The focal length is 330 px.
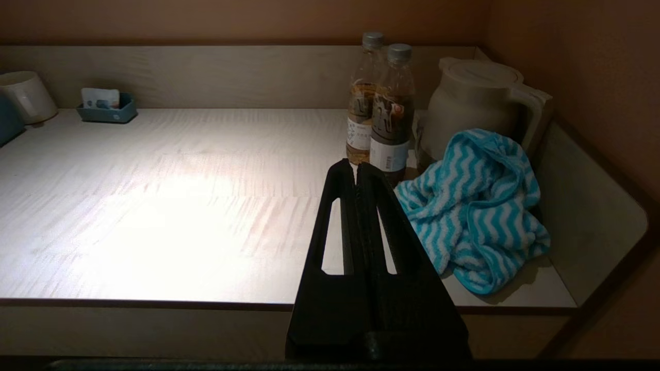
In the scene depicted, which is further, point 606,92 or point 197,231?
point 197,231

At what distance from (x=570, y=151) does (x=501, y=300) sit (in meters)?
0.211

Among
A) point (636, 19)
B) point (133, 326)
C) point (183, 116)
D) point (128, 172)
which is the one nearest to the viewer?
point (636, 19)

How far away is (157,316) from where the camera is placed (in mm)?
445

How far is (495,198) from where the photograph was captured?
442mm

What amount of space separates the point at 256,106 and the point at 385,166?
436 mm

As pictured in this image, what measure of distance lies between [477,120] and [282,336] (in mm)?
426

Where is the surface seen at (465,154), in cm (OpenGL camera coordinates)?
(19.0, 4.5, -46.3)

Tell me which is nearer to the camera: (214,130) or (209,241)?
(209,241)

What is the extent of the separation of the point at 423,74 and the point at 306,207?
448mm

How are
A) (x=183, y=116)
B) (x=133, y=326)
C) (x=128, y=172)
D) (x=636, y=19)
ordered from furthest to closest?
(x=183, y=116), (x=128, y=172), (x=133, y=326), (x=636, y=19)

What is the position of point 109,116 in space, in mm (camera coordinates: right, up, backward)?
(-531, 168, -794)

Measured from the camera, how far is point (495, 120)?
494 mm

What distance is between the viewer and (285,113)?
2.723 feet

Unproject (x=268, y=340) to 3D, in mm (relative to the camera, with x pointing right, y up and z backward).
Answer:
(-89, -224, -480)

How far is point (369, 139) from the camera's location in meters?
0.604

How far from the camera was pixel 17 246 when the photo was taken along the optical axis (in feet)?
1.649

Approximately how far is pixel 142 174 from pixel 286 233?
33.7 centimetres

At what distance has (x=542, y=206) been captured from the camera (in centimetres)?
48.4

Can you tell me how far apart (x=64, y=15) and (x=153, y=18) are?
0.201 meters

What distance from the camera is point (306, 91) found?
0.811 meters

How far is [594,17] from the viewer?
1.349 ft

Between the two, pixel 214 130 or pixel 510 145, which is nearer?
pixel 510 145
